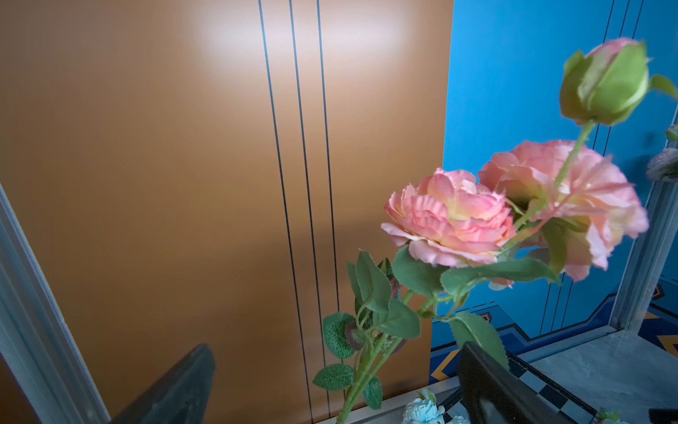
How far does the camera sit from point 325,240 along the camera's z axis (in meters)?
0.422

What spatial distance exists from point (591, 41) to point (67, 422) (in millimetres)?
1013

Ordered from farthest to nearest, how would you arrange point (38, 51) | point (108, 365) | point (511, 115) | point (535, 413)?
point (511, 115)
point (108, 365)
point (38, 51)
point (535, 413)

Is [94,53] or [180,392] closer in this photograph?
[180,392]

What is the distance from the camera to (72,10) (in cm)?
26.8

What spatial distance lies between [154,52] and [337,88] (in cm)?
22.4

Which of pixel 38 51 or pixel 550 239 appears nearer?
pixel 550 239

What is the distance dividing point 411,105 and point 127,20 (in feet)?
1.217

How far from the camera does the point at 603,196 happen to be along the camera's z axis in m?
0.120

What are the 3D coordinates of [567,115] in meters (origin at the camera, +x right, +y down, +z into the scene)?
(0.108, -0.043, 0.121)

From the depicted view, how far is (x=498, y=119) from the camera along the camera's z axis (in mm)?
447

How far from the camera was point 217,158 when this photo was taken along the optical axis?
34.4cm

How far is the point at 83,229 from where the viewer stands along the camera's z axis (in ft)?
1.068

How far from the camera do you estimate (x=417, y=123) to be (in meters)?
0.407

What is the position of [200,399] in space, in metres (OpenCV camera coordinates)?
(-0.046, 0.058, 0.084)

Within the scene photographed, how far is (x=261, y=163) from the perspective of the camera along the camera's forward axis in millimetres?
361

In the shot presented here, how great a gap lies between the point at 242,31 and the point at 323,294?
0.383 meters

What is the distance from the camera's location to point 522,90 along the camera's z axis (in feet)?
1.455

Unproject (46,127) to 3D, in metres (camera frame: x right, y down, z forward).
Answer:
(-0.336, -0.091, 0.288)

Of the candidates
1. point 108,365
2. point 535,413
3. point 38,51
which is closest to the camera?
point 535,413

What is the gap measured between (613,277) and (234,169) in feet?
3.120

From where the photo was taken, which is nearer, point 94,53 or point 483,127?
point 94,53

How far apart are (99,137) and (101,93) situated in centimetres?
4.8
